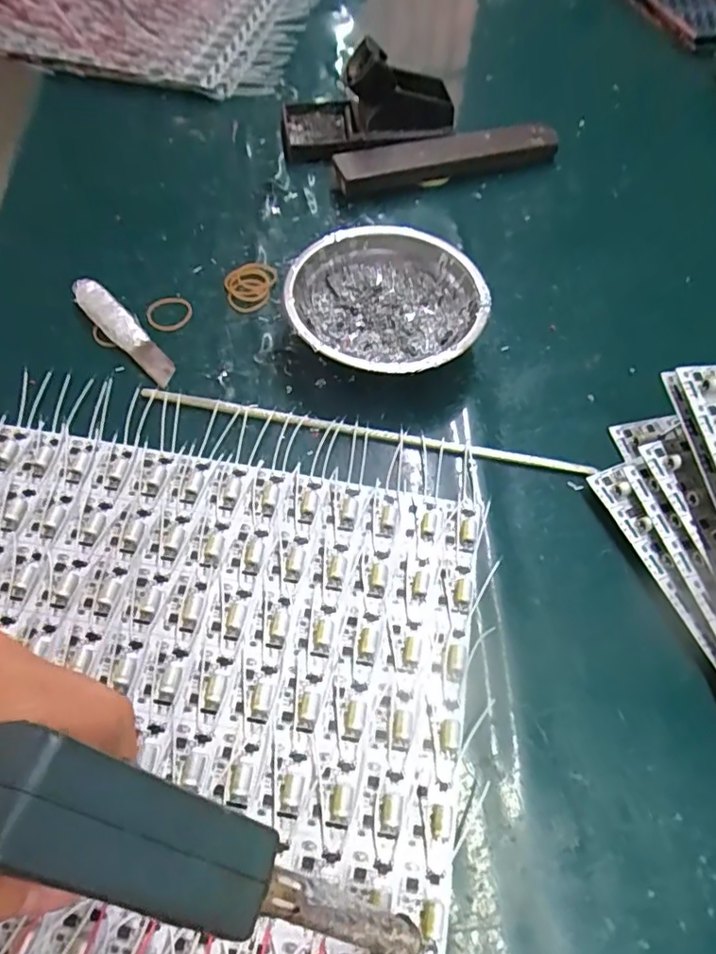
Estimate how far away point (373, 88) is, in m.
0.43
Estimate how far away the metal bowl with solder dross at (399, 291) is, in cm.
37.2
